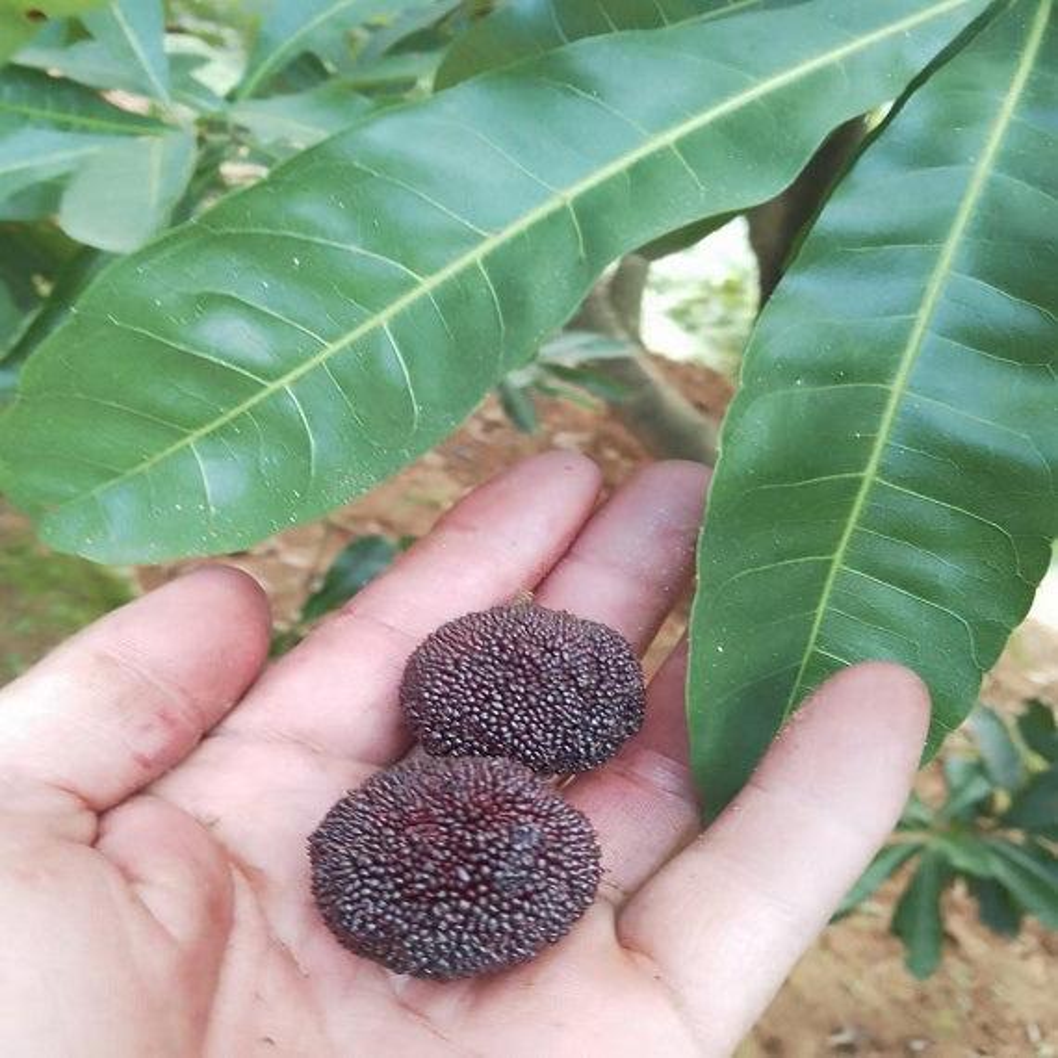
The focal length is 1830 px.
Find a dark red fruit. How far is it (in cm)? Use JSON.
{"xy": [453, 865], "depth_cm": 19.9}
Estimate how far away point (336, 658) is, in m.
0.230
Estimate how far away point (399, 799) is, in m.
0.203
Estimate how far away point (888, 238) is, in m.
0.178
